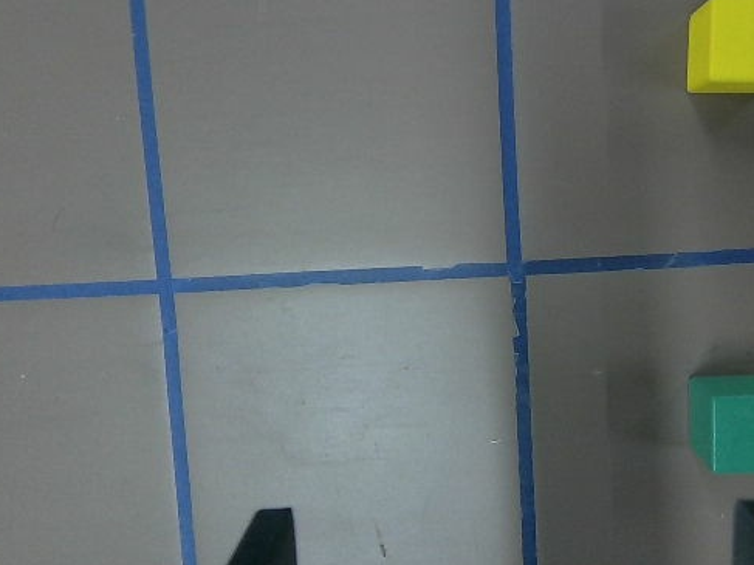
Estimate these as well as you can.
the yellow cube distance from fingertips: 35.7 centimeters
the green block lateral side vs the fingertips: right
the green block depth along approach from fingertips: 27.3 centimeters
